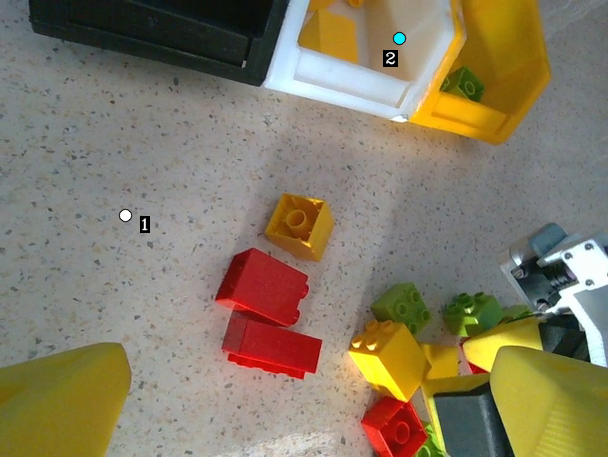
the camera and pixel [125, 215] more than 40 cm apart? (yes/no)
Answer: No
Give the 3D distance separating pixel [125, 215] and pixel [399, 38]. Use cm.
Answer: 23.9 cm
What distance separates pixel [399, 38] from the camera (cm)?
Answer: 28.7 cm
